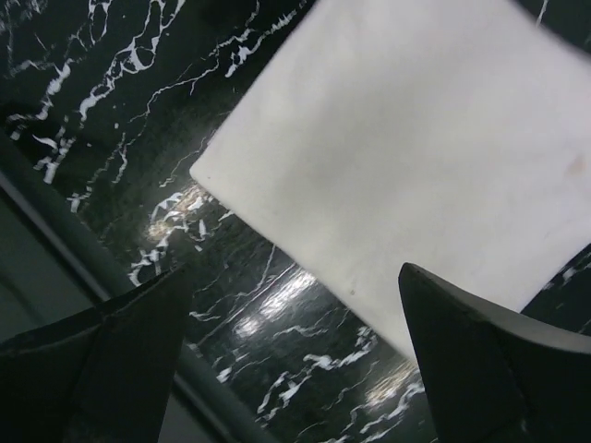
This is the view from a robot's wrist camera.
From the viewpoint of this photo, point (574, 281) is 25.2cm away.
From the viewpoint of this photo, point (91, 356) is 7.8cm away.
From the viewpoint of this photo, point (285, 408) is 29.7cm away.
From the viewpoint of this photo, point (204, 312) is 29.9cm away.
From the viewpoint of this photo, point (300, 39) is 22.9cm away.
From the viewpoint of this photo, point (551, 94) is 21.9cm away.
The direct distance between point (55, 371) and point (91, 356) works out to 1.2cm.
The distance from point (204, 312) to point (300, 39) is 21.8cm.
